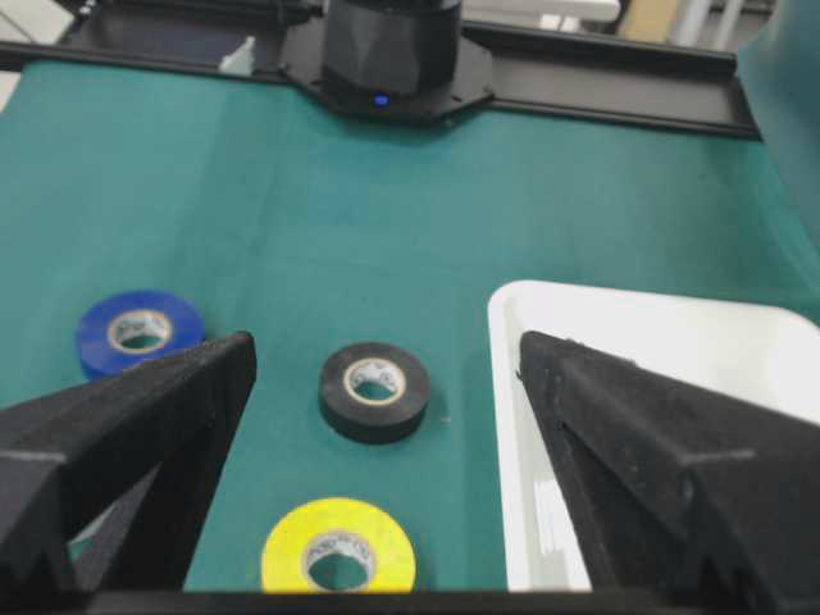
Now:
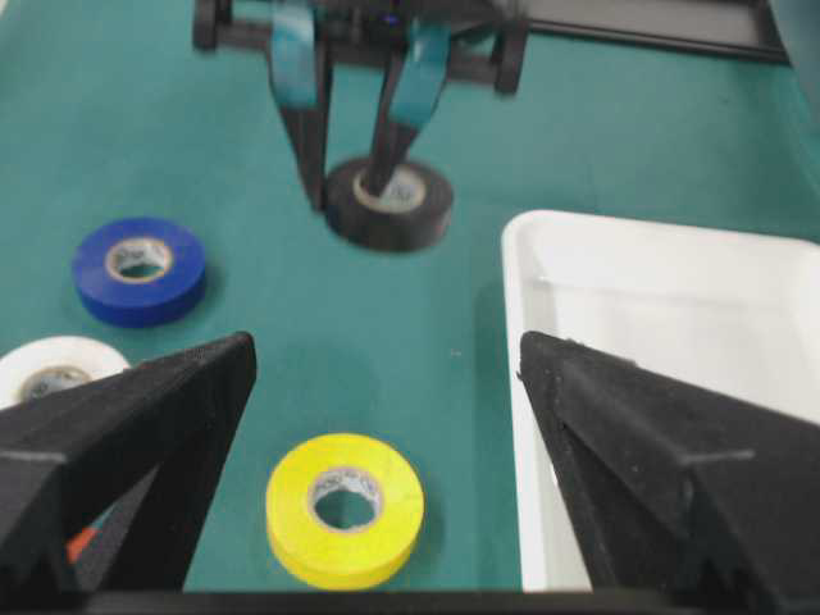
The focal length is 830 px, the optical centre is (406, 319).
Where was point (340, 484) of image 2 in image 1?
[333, 549]
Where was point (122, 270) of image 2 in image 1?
[122, 342]
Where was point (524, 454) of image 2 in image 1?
[512, 515]
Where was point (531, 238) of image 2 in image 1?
[516, 308]
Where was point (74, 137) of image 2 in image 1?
[79, 215]
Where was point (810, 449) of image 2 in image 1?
on the gripper
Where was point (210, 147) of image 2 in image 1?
[209, 224]
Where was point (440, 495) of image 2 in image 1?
[431, 557]
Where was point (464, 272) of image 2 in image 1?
[453, 340]
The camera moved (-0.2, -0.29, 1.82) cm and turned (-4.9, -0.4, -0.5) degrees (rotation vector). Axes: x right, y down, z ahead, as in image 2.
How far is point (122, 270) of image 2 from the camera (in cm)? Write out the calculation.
In image 1: (122, 342)
Lens distortion: small
Corrected for the turn = (122, 342) rotated by (4.9, 0.4, 0.5) degrees = (128, 269)
Parallax in x = 128 - 122 = 6 px, too small to triangulate
Estimated depth: about 48.3 cm
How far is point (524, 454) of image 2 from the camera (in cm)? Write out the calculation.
In image 1: (512, 515)
Lens distortion: small
Corrected for the turn = (512, 515) rotated by (4.9, 0.4, 0.5) degrees = (515, 442)
Parallax in y = 442 - 454 = -12 px
Pixels from centre = 442 - 319 = 123 px
Depth = (focal length * move down - pixels from centre * move ahead) / parallax = (830 * (-0.29) - 123 * 1.82) / (-12) = (-240.7 - 223.86) / (-12) = -464.56 / (-12) = 38.7 cm
